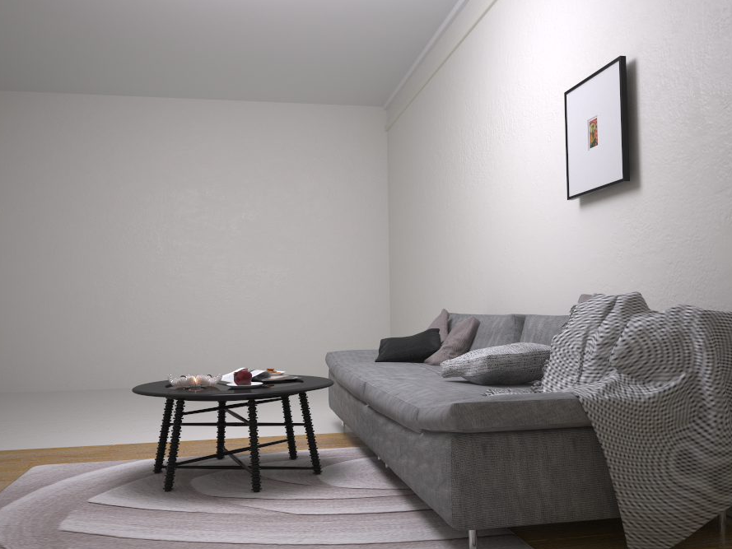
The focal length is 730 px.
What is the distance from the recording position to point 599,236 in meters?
3.62

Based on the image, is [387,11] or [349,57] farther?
[349,57]

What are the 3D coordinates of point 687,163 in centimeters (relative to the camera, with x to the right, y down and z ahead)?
(130, -45, 291)

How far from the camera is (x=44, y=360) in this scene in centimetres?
787

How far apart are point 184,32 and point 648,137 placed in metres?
4.47

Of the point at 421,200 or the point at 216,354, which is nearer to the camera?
the point at 421,200

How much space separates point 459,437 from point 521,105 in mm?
2929

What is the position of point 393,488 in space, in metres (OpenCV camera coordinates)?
(0.12, 0.92, 3.14)

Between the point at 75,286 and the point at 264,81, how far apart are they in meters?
2.99

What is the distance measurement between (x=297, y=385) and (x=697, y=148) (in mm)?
1976

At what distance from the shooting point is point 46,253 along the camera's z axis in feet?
26.0

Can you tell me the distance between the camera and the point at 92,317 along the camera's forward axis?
7975 mm

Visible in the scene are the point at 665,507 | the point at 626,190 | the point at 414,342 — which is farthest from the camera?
the point at 414,342

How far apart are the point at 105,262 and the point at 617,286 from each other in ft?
20.0

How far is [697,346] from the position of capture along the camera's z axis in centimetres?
235

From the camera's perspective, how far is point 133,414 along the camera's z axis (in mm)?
5870

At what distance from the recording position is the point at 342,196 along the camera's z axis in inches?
336

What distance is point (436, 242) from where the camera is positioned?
258 inches

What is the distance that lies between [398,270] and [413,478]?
5.48 meters

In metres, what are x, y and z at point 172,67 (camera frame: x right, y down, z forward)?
(-1.90, -2.03, 7.24)

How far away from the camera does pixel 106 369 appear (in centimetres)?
797

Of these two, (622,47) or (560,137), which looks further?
(560,137)

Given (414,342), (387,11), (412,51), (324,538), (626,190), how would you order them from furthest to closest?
(412,51) → (387,11) → (414,342) → (626,190) → (324,538)
